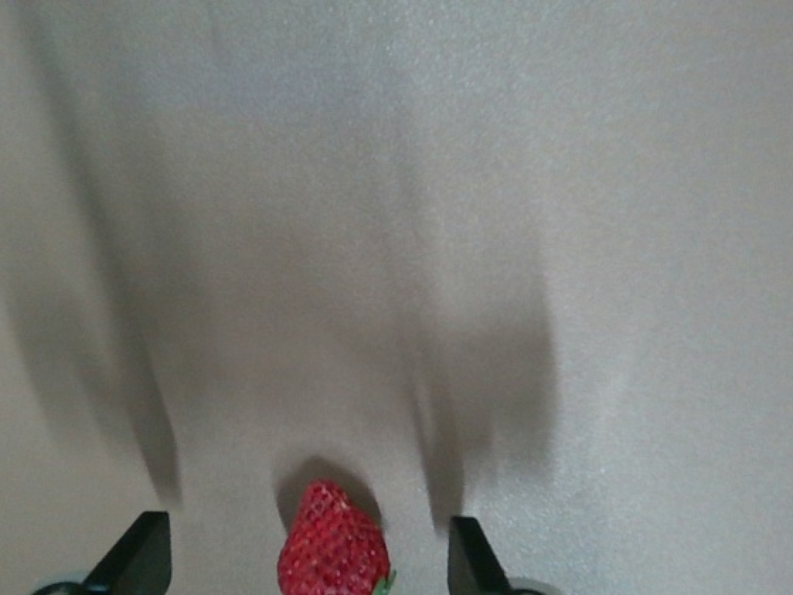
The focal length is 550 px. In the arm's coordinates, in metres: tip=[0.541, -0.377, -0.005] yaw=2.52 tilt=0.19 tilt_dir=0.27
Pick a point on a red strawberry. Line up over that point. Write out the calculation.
Red strawberry: pixel (333, 557)
Where the gripper would land: (309, 553)
Error right in the picture: about 0.010 m
Error up in the picture: about 0.013 m
Picture right, in the arm's axes = (cos(yaw), sin(yaw)) = (cos(2.52), sin(2.52)) = (-0.813, 0.582)
Picture up, in the arm's axes = (-sin(yaw), cos(yaw)) = (-0.582, -0.813)
Move = error right * picture right + error up * picture up = 0.010 * (-0.813, 0.582) + 0.013 * (-0.582, -0.813) = (-0.016, -0.005) m
New position = tip + move = (0.541, -0.377) + (-0.016, -0.005) = (0.525, -0.382) m
Distance to move = sqrt((-0.016)^2 + (-0.005)^2) = 0.017 m
Lined up already (within 0.02 m)? 0.017 < 0.02, so yes
